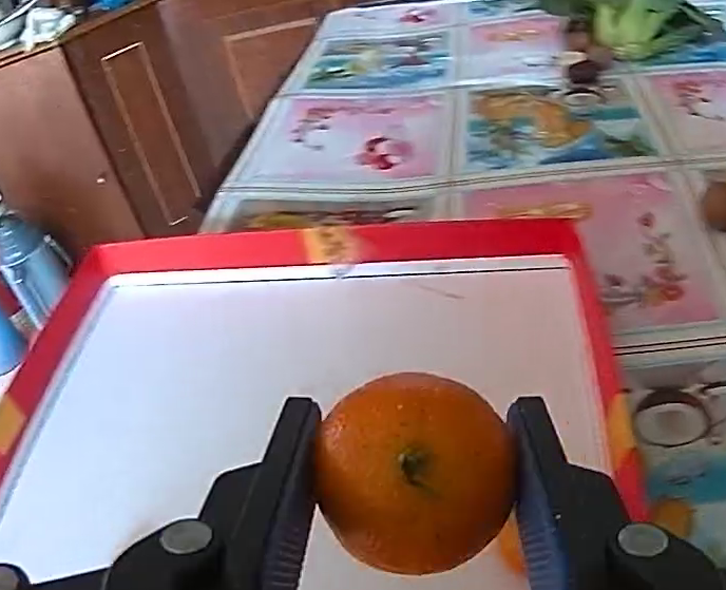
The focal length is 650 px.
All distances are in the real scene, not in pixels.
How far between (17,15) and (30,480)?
4.421ft

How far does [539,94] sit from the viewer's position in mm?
451

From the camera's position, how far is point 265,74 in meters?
1.387

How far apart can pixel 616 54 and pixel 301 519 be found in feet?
1.566

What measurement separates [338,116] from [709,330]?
1.043 feet

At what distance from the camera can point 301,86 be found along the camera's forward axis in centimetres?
52.7

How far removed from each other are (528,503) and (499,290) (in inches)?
8.12

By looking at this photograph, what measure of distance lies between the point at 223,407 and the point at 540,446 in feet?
0.633

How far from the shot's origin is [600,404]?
0.778 ft

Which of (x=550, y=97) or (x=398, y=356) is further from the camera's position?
(x=550, y=97)

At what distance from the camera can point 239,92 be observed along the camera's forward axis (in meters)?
1.427

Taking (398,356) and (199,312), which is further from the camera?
(199,312)

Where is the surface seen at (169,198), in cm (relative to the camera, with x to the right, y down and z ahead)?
(-48.2, -23.2, 154.9)

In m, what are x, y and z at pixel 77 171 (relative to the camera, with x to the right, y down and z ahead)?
(-0.689, -0.285, 1.433)

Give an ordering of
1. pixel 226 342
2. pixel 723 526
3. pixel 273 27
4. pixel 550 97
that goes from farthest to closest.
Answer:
pixel 273 27 > pixel 550 97 > pixel 226 342 > pixel 723 526

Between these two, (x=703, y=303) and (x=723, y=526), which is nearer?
(x=723, y=526)

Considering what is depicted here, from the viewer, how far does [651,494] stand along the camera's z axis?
0.677 feet

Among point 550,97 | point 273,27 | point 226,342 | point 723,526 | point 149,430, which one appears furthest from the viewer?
point 273,27

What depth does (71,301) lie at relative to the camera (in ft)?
1.023

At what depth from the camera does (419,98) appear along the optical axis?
483mm

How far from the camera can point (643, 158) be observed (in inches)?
14.21

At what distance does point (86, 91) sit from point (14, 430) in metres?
1.249

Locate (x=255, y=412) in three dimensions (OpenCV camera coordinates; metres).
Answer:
(-0.045, 0.049, 0.266)
